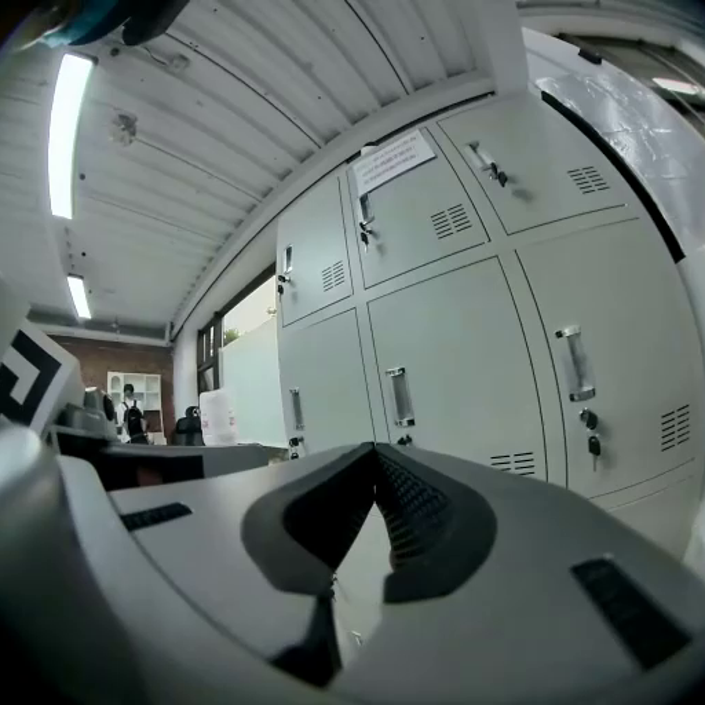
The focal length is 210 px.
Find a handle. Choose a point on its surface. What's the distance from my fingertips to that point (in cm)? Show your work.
Where the fingertips would meet: pixel (362, 444), depth ≈ 10.7 cm
Handle: pixel (397, 373), depth ≈ 39.0 cm
Forward = object depth - fingertip depth = 39.0 - 10.7 = 28.3 cm
Right of the fingertips ≈ 4.9 cm
Down from the fingertips ≈ -0.2 cm
Total distance = sqrt(forward^2 + right^2 + down^2) = sqrt(28.3^2 + 4.9^2 + (-0.2)^2) = 28.7 cm
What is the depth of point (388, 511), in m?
0.09
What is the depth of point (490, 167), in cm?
31.9
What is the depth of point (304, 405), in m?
0.51
